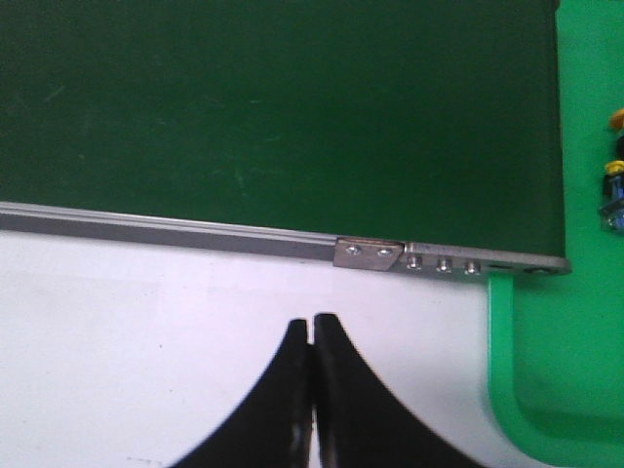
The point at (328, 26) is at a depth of 26.3 centimetres.
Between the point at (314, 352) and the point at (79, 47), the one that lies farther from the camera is the point at (79, 47).
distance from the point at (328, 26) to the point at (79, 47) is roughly 13.3 centimetres
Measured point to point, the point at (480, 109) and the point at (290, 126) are 9.9 centimetres apart.
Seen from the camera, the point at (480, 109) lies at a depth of 25.0 centimetres.
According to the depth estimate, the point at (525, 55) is 25.9 centimetres from the camera.
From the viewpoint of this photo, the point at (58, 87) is 25.2 centimetres away.
